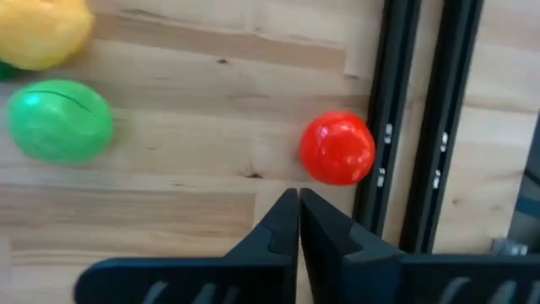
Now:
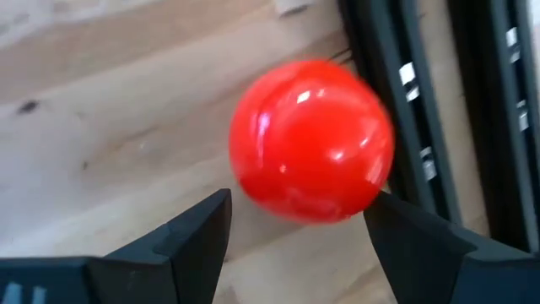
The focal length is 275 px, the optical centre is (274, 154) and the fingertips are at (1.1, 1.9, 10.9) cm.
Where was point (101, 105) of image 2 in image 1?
[252, 75]
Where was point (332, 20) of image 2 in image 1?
[366, 89]
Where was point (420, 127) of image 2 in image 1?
[384, 158]
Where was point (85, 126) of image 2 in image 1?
[240, 80]
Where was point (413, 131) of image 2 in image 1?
[380, 158]
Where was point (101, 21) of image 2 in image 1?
[271, 41]
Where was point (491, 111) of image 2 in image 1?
[423, 172]
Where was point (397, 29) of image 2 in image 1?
[393, 109]
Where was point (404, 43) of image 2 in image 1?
[393, 116]
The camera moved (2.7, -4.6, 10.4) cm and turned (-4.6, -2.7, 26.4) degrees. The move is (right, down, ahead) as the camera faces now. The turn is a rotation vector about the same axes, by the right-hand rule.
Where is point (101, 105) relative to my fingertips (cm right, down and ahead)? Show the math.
Same point in image 1: (252, 75)
Lens distortion: small
With the camera's turn undone = (252, 75) rotated by (4.6, 2.7, -26.4) degrees = (226, 67)
Disparity in x = 226 - 101 = 125 px
Pixels from centre = 226 - 274 = -48 px
Depth = (focal length * move right - pixels from centre * move ahead) / disparity = (275 * 2.7 - (-48) * 10.4) / 125 = (742.5 - (-499.2)) / 125 = 1241.7 / 125 = 9.9 cm
Right of the camera = (x - centre x) * depth / focal length = (101 - 274) * 9.9 / 275 = -6.2 cm
Down from the camera = (y - centre y) * depth / focal length = (105 - 154) * 9.9 / 275 = -1.8 cm
Offset = (right, down, depth) - fingertips = (-6.2, -1.8, 9.9) - (1.1, 1.9, 10.9) = (-7.3, -3.7, -1.0) cm
If I closed now, would that point be between the fingertips? no
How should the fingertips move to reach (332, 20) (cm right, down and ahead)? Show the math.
Same point in image 1: (366, 89)
Lens distortion: small
With the camera's turn undone = (366, 89) rotated by (4.6, 2.7, -26.4) degrees = (337, 26)
Disparity in y = 26 - 20 = 6 px, too small to triangulate
Depth ≈ 11.7 cm
Right of the camera = (x - centre x) * depth / focal length = (332 - 274) * 11.7 / 275 = 2.5 cm
Down from the camera = (y - centre y) * depth / focal length = (20 - 154) * 11.7 / 275 = -5.7 cm
Offset = (right, down, depth) - fingertips = (2.5, -5.7, 11.7) - (1.1, 1.9, 10.9) = (1.4, -7.6, 0.8) cm
If I closed now, would that point be between the fingertips? no
